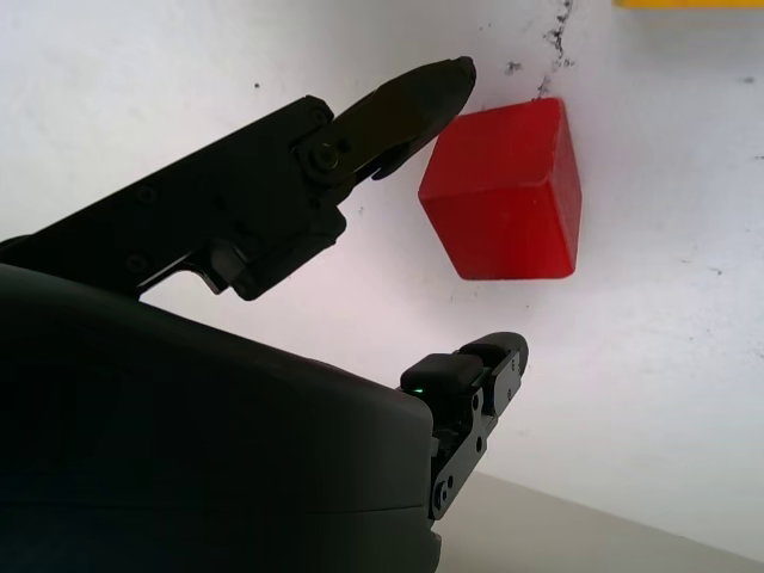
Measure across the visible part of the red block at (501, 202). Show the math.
Actual span ≈ 6.7 cm
Endpoints: (485, 110), (515, 278)
Apparent span = √((515 − 485)² + (278 − 110)²) = 171 px
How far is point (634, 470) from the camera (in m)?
0.469
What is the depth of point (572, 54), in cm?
16.1
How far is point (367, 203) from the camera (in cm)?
25.7
